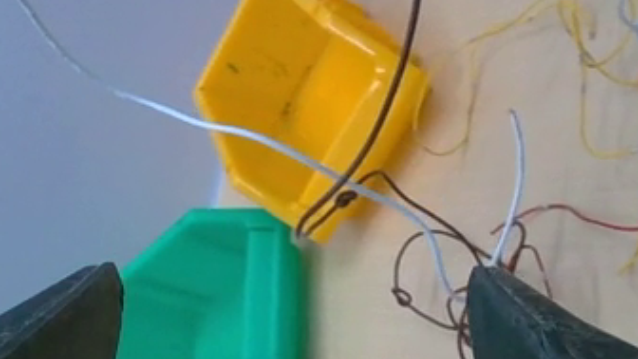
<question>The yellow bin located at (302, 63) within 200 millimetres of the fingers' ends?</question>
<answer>No.</answer>
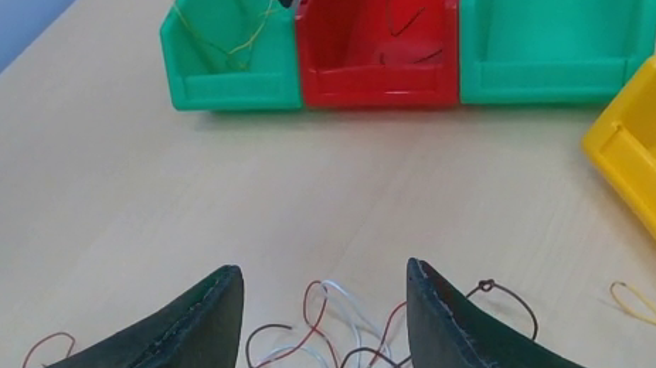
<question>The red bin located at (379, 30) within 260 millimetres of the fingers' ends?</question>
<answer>No.</answer>
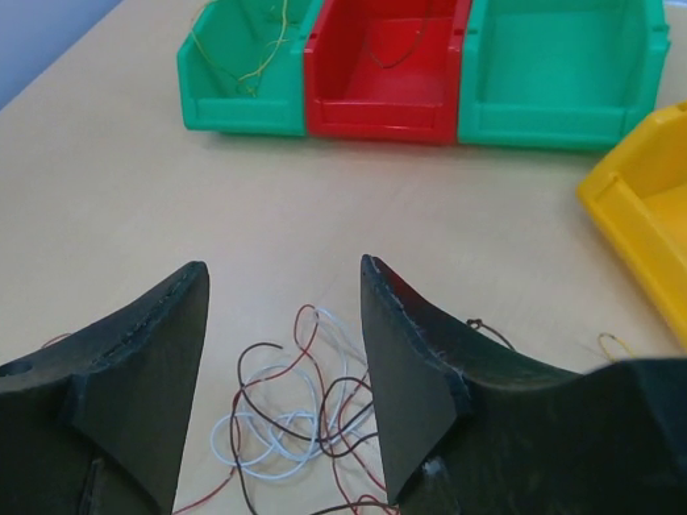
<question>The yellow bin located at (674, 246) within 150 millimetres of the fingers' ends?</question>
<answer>No.</answer>
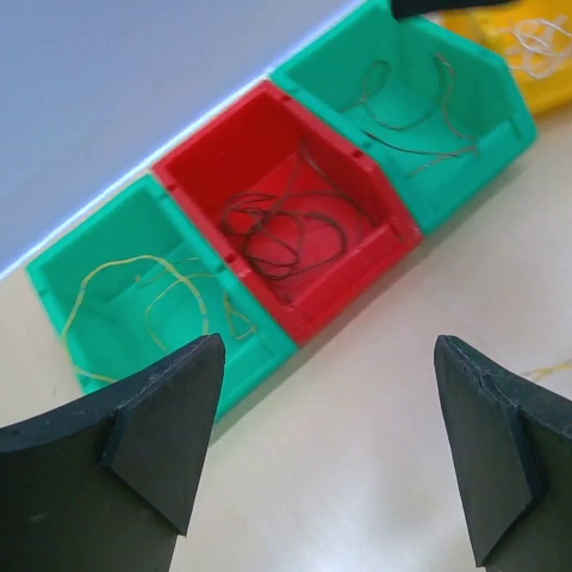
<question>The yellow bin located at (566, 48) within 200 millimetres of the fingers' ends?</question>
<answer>No.</answer>
